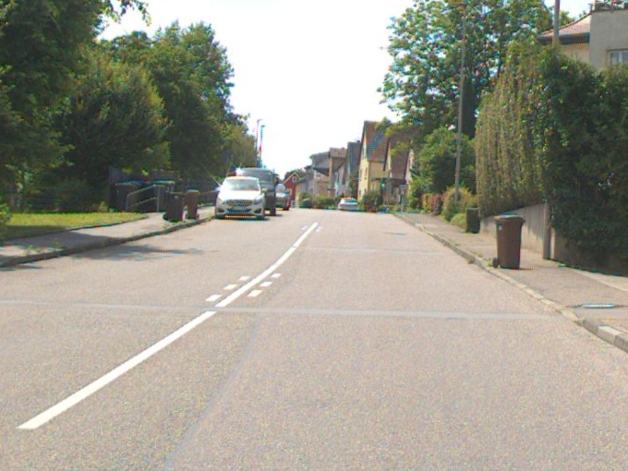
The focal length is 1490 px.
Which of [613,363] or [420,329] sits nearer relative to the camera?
[613,363]

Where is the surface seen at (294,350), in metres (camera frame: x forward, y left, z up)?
(14.30, 0.18, -1.04)

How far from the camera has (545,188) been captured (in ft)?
97.7

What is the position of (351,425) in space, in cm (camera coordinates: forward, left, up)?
(985, -25, -118)

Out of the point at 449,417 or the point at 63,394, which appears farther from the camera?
the point at 63,394

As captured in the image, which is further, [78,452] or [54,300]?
[54,300]

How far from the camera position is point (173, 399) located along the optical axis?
11153 mm

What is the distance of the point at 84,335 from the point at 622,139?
53.3 feet

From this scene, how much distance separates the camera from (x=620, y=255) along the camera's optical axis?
95.6ft

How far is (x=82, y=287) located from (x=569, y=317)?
715 centimetres

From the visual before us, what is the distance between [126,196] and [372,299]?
117 feet

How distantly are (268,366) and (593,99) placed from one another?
1758 cm

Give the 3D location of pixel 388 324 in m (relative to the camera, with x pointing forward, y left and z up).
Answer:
(17.06, -0.85, -0.97)

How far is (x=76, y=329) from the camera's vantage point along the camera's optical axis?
15988 mm

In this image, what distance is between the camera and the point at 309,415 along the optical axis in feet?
33.6

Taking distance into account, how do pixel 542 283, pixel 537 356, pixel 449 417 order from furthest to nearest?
pixel 542 283 → pixel 537 356 → pixel 449 417

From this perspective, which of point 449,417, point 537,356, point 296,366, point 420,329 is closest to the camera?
point 449,417

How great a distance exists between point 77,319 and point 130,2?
19.9m

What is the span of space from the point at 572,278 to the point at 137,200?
3378 centimetres

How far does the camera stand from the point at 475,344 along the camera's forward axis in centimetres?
1508

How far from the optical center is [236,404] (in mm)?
10772

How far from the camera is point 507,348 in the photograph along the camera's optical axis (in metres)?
14.6

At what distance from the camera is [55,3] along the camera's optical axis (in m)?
34.5
